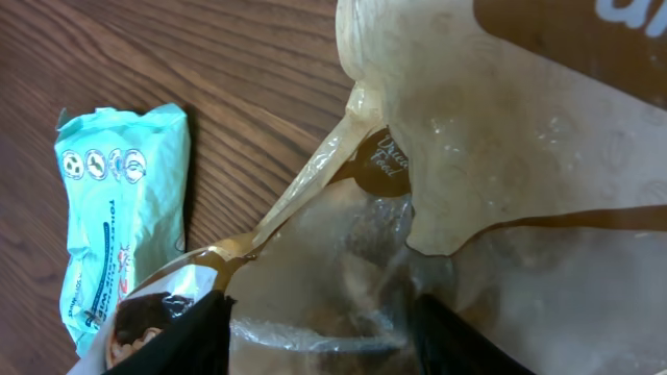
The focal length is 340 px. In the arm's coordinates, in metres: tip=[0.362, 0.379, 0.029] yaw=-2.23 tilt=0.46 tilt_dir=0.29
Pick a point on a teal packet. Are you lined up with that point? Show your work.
Teal packet: pixel (121, 149)
Where the gripper would land: (335, 302)
Gap right in the picture: about -0.107 m
Gap up in the picture: about 0.041 m
Picture right, in the arm's axes = (cos(yaw), sin(yaw)) = (cos(-2.23), sin(-2.23)) = (-0.612, -0.790)
Picture up, in the arm's axes = (-sin(yaw), cos(yaw)) = (0.790, -0.612)
Move = gap right * picture right + gap up * picture up = -0.107 * (-0.612, -0.790) + 0.041 * (0.790, -0.612) = (0.098, 0.059) m
Goal = tip + move = (0.362, 0.379) + (0.098, 0.059) = (0.460, 0.438) m
Length of the move = sqrt(0.098^2 + 0.059^2) = 0.114 m
Lined up (within 0.02 m)? 0.114 >= 0.02, so no
